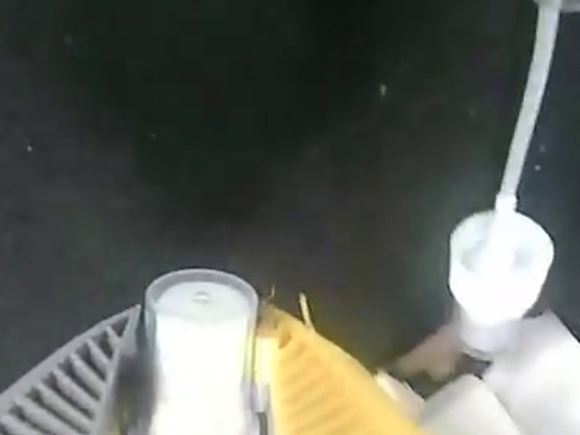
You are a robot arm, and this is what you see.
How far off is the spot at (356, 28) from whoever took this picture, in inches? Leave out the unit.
5.5
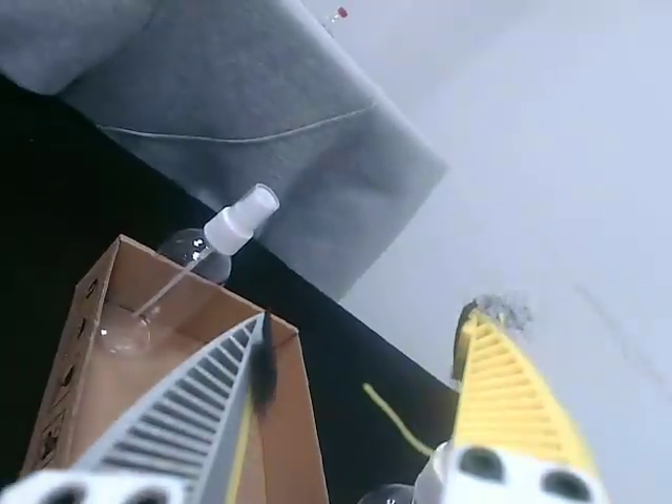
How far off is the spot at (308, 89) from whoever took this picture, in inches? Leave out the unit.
15.9
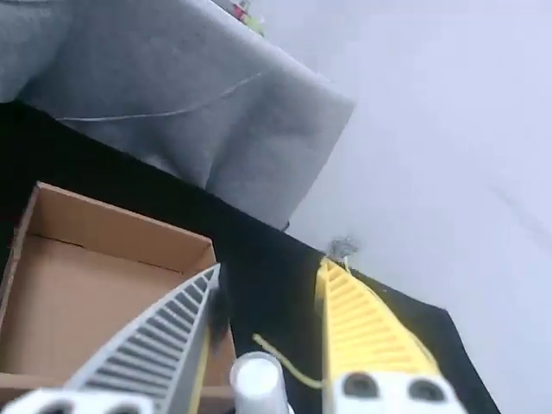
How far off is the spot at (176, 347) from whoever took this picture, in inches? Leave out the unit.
3.5
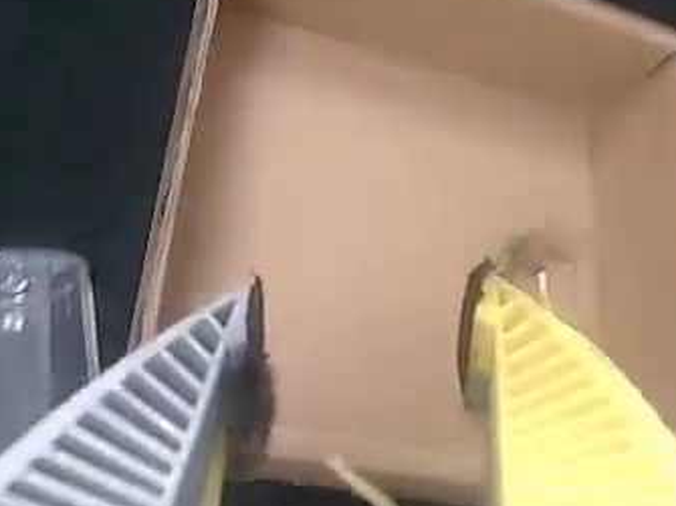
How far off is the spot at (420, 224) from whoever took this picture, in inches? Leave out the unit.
11.9
